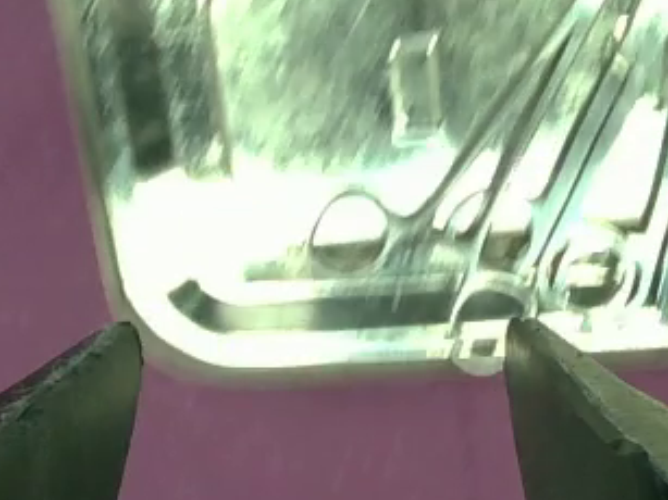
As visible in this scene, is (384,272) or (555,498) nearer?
(555,498)

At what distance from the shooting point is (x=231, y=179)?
246 millimetres

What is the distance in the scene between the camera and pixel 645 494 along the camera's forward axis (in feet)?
0.263

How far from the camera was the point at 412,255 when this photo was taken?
0.812ft

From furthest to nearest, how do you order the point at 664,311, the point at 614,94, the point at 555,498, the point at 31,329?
1. the point at 31,329
2. the point at 664,311
3. the point at 614,94
4. the point at 555,498

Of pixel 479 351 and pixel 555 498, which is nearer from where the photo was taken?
pixel 555 498

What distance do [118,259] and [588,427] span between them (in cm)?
18.7

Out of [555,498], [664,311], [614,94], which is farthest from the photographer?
[664,311]

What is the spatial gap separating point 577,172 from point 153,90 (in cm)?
12.1

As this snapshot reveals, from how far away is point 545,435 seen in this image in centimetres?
12.1

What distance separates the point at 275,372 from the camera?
268 mm

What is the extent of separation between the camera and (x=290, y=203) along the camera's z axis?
24.6cm

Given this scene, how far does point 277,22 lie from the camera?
228 mm

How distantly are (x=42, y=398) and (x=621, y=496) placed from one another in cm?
6.9

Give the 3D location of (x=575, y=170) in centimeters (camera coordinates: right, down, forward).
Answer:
(6.7, -2.2, 23.3)

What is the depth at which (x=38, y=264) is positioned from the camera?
0.264m

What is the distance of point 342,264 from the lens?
0.824 ft

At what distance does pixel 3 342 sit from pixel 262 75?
4.84 inches

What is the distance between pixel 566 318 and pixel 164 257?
121 millimetres

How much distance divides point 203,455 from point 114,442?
6.03 inches

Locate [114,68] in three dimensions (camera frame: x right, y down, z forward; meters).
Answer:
(-0.062, -0.051, 0.237)

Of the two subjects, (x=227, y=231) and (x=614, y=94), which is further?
(x=227, y=231)

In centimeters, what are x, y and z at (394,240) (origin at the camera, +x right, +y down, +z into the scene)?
(1.8, -0.3, 24.6)
